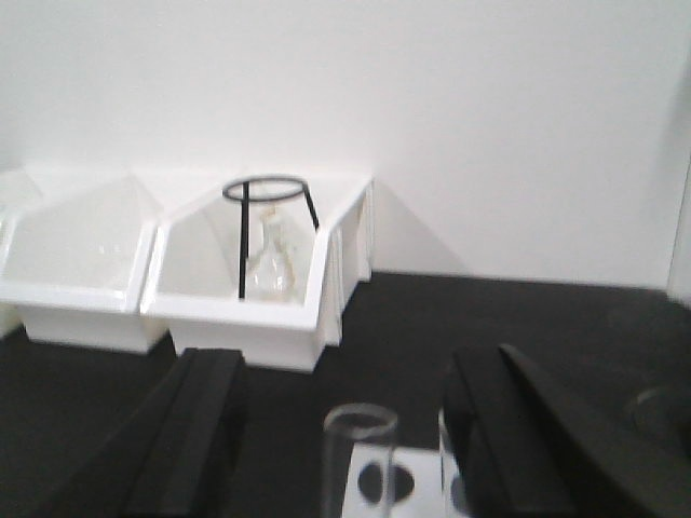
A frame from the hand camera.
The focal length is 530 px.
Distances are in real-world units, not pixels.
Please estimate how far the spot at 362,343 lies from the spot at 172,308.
16.8 cm

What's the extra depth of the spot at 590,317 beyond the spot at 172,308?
7.2 cm

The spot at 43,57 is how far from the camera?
64.5 cm

